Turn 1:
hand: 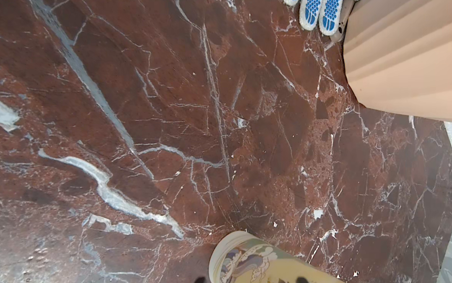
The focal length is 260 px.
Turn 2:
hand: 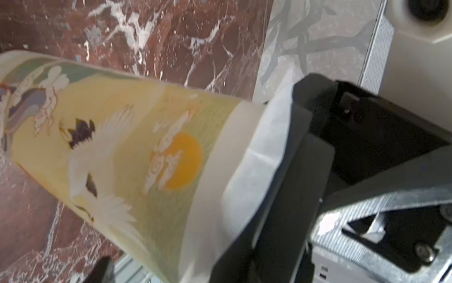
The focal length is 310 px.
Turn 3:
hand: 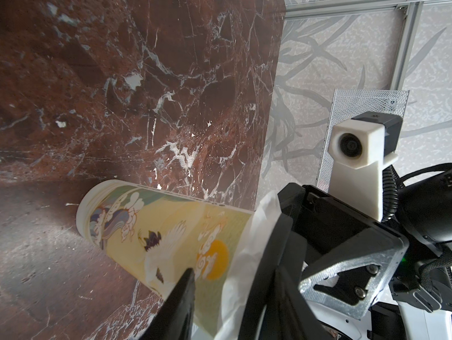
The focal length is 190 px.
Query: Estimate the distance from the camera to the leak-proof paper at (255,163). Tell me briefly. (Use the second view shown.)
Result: Somewhere near 0.100 metres.
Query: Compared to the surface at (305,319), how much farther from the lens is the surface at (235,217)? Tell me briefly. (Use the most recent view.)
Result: Roughly 0.059 metres.
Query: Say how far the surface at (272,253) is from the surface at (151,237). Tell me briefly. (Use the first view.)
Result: I'd say 0.104 metres.
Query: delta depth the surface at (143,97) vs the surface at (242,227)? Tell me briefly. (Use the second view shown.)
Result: Around 0.033 metres, I think.
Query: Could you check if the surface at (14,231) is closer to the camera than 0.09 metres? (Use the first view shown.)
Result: no
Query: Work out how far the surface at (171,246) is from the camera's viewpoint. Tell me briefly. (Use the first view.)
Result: The camera is 0.235 metres from the surface at (171,246).
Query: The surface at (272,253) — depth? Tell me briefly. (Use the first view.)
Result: The depth is 0.217 metres.
